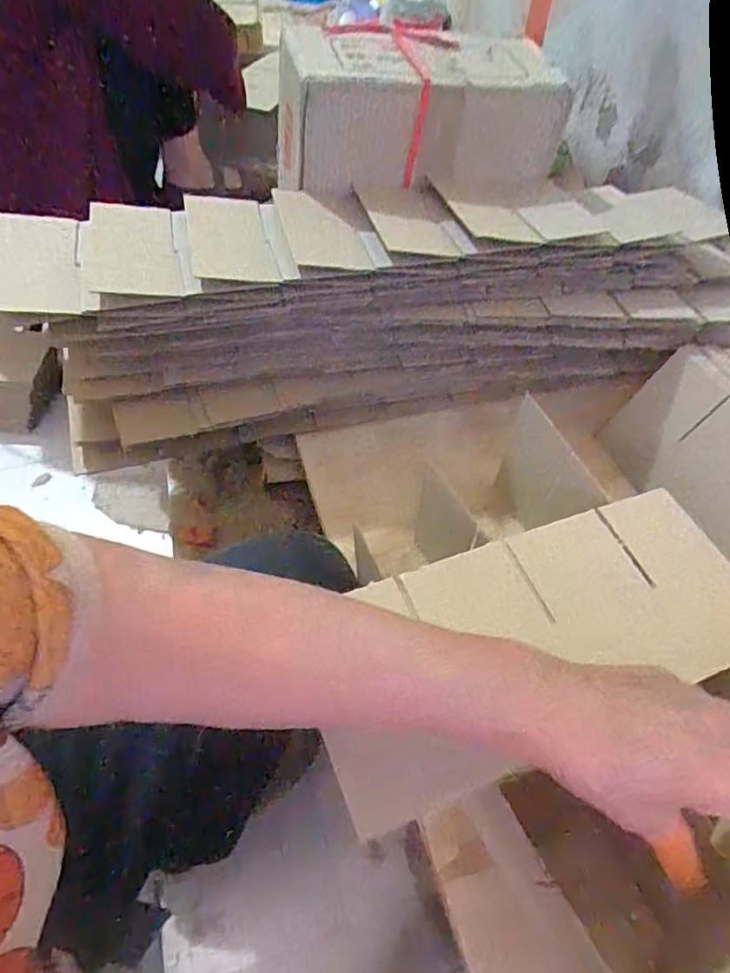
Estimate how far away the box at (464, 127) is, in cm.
58.9
